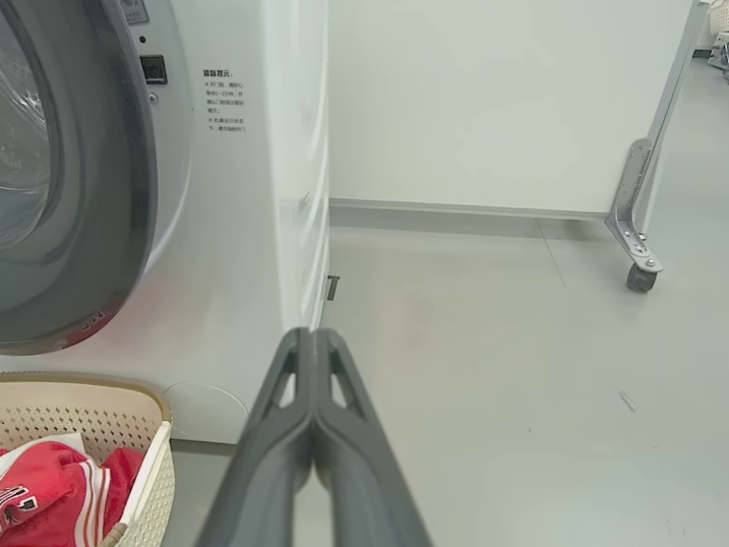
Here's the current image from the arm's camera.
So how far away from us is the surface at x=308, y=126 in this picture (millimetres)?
532 millimetres
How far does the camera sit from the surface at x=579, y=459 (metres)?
0.631 metres
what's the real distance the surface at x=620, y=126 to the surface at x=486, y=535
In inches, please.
28.8 inches
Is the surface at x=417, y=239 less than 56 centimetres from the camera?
no
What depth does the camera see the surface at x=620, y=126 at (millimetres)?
935 millimetres
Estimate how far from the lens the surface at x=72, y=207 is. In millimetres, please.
345 millimetres
